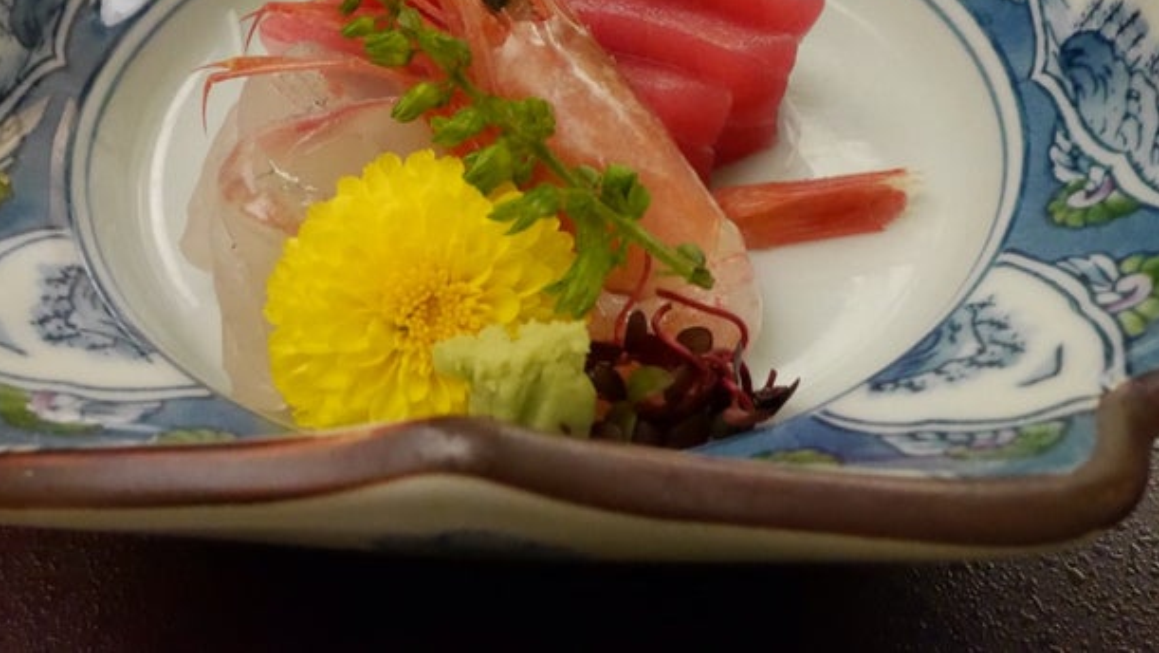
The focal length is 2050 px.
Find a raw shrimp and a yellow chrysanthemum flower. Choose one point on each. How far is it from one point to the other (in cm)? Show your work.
Raw shrimp: at (560, 74), depth ≈ 25.6 cm
Yellow chrysanthemum flower: at (399, 291), depth ≈ 22.5 cm
Gap in the image plane ≈ 3.1 cm
Depth gap = 25.6 − 22.5 = 3.1 cm
Distance = √(gap in the image plane² + depth gap²) = √(3.1² + 3.1²) = 4.4 cm
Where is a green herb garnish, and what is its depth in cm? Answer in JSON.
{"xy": [478, 114], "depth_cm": 23.9}
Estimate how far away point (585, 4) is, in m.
0.268
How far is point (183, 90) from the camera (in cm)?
28.8
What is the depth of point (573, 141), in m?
0.252
